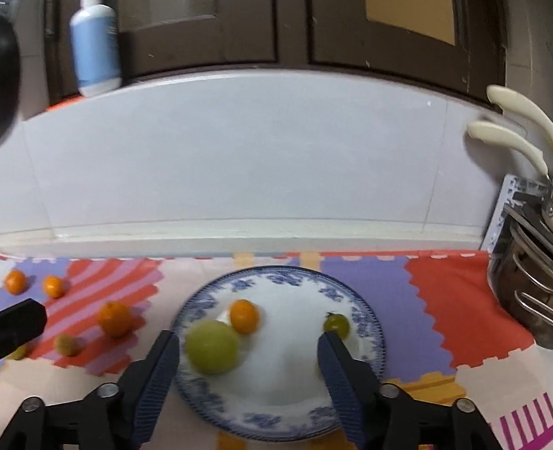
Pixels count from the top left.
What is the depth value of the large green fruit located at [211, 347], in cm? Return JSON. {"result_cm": 21.2}
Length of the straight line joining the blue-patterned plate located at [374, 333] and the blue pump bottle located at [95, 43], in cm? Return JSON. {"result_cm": 46.8}
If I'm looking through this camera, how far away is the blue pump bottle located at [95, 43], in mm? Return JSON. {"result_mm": 242}
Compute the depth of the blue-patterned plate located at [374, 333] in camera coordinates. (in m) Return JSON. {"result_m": 0.261}
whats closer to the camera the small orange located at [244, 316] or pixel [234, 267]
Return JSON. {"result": "small orange located at [244, 316]"}
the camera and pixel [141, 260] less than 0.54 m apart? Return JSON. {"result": true}
